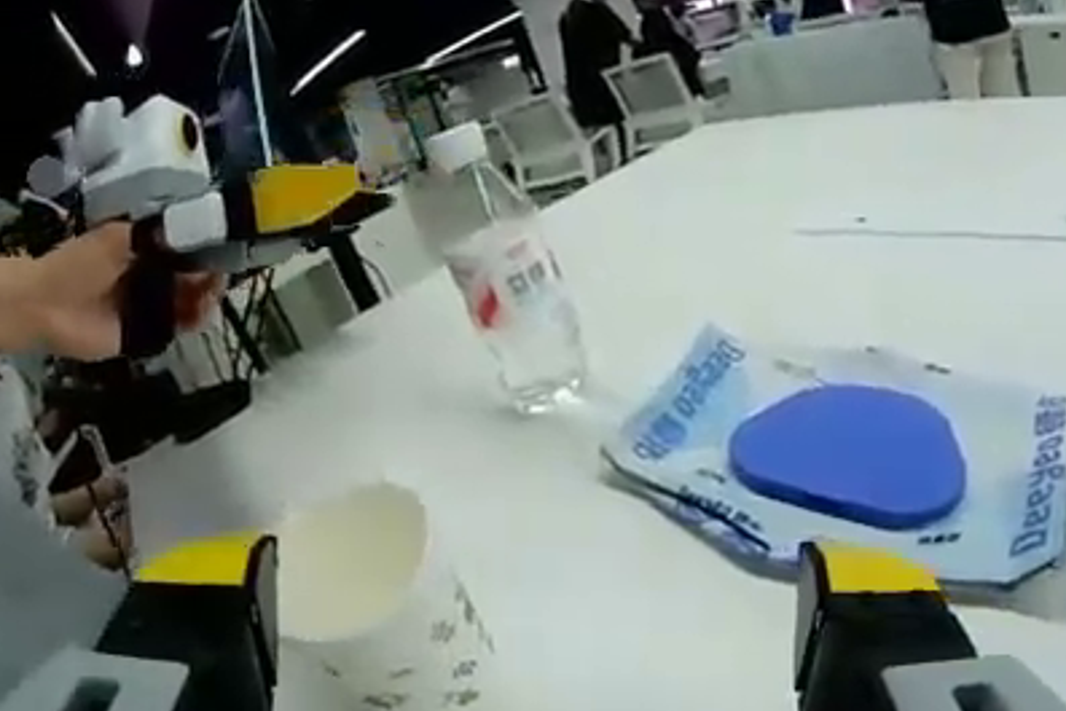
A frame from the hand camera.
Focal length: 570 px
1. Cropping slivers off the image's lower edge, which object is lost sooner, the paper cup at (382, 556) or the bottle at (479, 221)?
the paper cup
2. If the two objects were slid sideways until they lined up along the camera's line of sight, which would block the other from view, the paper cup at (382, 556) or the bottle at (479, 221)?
the paper cup
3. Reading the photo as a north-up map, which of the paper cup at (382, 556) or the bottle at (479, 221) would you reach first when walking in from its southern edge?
the paper cup
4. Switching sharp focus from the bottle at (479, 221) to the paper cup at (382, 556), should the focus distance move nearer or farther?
nearer
